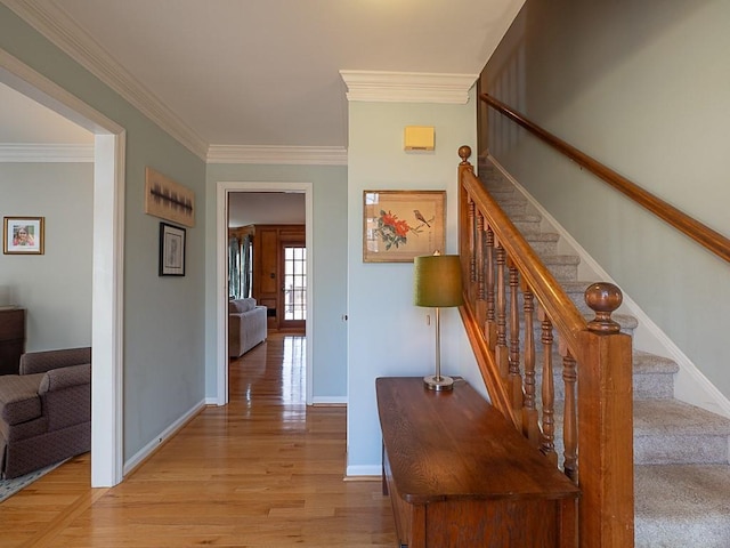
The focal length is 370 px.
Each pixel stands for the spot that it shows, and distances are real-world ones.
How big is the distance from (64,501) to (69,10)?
2514 mm

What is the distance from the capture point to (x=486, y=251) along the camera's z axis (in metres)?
1.83

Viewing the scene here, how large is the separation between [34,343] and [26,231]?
3.48 ft

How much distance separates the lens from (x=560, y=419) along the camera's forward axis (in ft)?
5.16

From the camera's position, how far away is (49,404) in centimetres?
237

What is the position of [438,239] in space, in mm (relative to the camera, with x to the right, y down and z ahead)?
(450, -213, 2250)

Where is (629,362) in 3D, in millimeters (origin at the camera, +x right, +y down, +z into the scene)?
(683, 229, 952)

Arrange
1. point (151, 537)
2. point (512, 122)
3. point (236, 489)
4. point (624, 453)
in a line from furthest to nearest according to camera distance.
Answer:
1. point (512, 122)
2. point (236, 489)
3. point (151, 537)
4. point (624, 453)

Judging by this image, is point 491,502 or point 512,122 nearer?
point 491,502

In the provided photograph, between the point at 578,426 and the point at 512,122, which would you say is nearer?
the point at 578,426

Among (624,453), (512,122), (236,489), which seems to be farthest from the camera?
(512,122)

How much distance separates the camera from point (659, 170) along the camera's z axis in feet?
6.36

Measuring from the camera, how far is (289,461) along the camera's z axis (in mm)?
2473

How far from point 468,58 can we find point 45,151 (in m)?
3.82

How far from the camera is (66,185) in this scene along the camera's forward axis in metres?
3.49

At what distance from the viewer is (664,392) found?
5.93ft

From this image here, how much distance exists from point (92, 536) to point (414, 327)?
75.9 inches

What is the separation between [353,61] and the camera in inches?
82.4

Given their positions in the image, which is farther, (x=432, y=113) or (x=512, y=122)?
(x=512, y=122)

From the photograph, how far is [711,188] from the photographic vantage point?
1.66 metres

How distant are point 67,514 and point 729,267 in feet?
11.1

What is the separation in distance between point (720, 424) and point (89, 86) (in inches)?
135

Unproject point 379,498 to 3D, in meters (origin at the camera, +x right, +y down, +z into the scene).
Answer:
(0.08, 1.26, 2.07)
